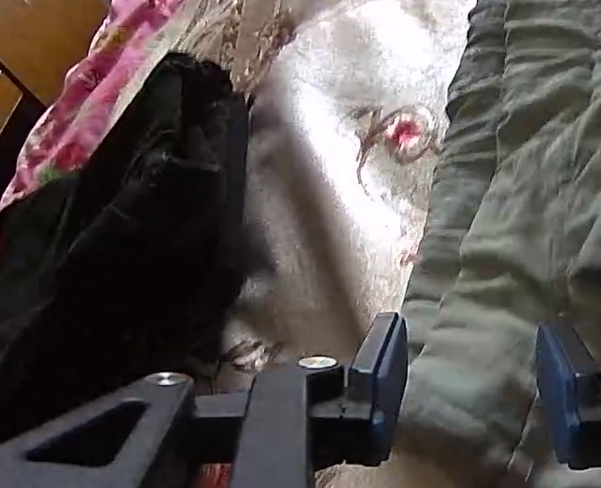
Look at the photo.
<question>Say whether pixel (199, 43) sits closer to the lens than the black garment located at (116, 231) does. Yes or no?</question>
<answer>No</answer>
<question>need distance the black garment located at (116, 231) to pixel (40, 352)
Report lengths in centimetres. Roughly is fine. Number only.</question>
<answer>8</answer>
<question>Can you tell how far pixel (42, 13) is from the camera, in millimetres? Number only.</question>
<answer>1344</answer>
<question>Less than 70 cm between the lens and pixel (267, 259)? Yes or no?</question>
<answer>Yes</answer>
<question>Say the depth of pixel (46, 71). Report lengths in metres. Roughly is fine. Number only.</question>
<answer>1.32</answer>
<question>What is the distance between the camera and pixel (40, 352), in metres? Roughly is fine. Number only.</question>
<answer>0.33</answer>
